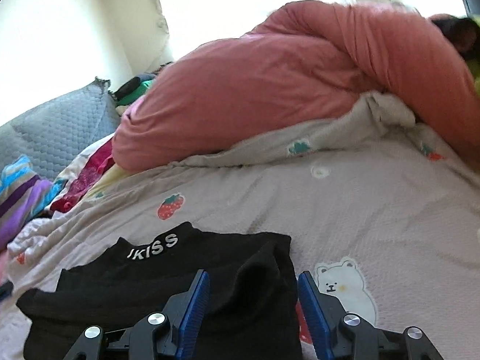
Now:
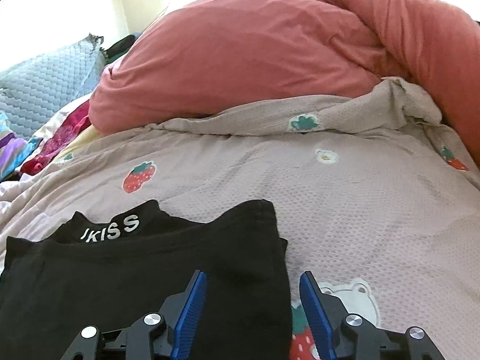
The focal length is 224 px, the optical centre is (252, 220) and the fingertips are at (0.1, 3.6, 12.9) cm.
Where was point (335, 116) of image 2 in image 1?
[324, 137]
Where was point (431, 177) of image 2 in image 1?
[411, 172]
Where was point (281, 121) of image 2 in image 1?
[281, 148]
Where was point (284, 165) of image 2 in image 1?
[286, 184]
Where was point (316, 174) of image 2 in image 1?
[312, 187]
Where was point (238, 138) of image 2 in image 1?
[248, 167]
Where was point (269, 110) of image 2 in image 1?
[270, 141]
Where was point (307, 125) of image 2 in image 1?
[302, 149]
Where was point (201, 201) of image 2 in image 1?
[225, 219]
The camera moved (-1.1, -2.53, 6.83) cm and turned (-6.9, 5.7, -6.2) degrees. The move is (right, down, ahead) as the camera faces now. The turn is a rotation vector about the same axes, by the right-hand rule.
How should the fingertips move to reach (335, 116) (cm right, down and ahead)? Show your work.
In image 1: (324, 137)
Lens distortion: too large to triangulate
Estimated depth ≈ 27.7 cm
Right of the camera ≈ 11.7 cm
Down from the camera ≈ -14.8 cm
From the fingertips = (right, down, depth) - fingertips = (11.7, -14.8, 27.7) - (0.1, 3.6, 12.9) = (11.6, -18.4, 14.8) cm
Is that point where the fingertips would close? no
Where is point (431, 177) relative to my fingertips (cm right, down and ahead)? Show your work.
In image 1: (411, 172)
Lens distortion: too large to triangulate
Estimated depth ≈ 21.4 cm
Right of the camera ≈ 22.7 cm
Down from the camera ≈ -5.5 cm
From the fingertips = (right, down, depth) - fingertips = (22.7, -5.5, 21.4) - (0.1, 3.6, 12.9) = (22.6, -9.1, 8.5) cm
Is that point where the fingertips would close? no
